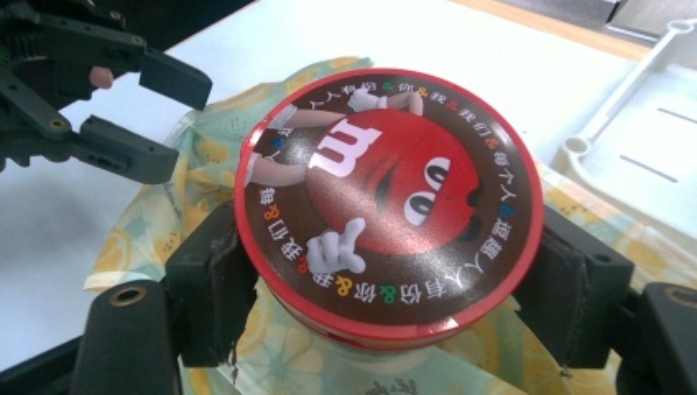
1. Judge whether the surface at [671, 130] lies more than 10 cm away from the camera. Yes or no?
Yes.
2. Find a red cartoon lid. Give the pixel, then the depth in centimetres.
[385, 198], 6 cm
